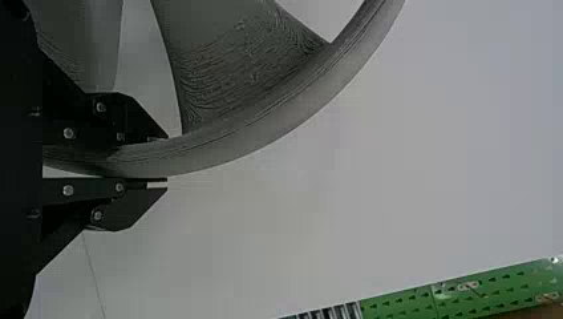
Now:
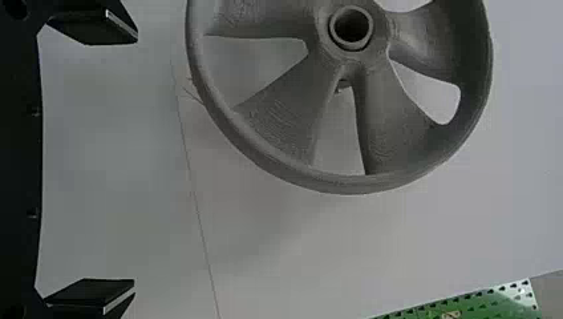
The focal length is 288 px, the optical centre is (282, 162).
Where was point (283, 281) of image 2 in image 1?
[171, 277]
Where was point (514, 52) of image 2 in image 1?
out of view
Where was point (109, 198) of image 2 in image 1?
out of view
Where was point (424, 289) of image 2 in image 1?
[347, 288]
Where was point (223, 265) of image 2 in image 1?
[103, 259]
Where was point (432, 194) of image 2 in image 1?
[358, 163]
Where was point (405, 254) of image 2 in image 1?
[322, 244]
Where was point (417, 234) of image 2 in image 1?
[338, 218]
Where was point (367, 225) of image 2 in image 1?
[270, 207]
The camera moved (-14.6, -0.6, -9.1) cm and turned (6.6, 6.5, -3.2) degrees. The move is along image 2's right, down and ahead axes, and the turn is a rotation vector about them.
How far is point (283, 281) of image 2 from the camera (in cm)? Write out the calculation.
Same point in image 1: (171, 277)
Lens distortion: small
Without the rotation = (171, 277) rotated by (-6.6, -6.5, 3.2) degrees = (116, 317)
Parallax in x = 116 - 283 = -167 px
Pixels from centre = 116 - 282 = -166 px
Depth = (focal length * move right - pixels from centre * move ahead) / parallax = (288 * (-14.6) - (-166) * (-9.1)) / (-167) = (-4204.8 - 1510.6) / (-167) = -5715.4 / (-167) = 34.2 cm
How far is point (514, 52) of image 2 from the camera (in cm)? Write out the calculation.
Same point in image 1: out of view, so can't triangulate
Estimated depth ≈ 37.2 cm
